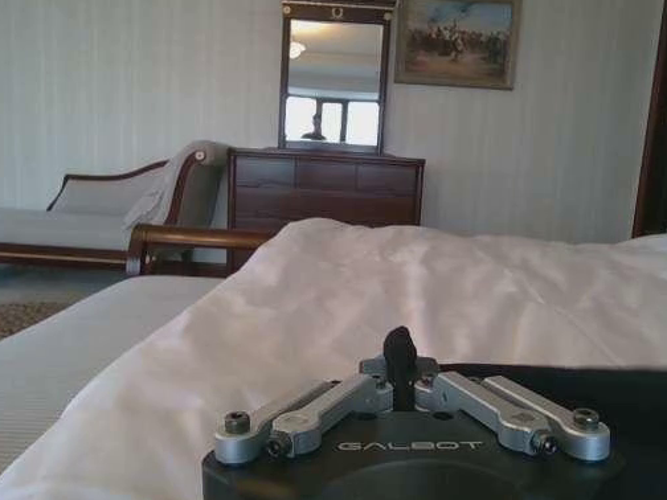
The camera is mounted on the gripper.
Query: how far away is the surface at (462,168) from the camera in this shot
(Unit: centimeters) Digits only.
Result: 356.4
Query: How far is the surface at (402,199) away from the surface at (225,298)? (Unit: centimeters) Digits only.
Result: 259.0
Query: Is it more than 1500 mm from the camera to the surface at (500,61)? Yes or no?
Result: Yes
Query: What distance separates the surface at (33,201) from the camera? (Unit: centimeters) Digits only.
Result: 369.5
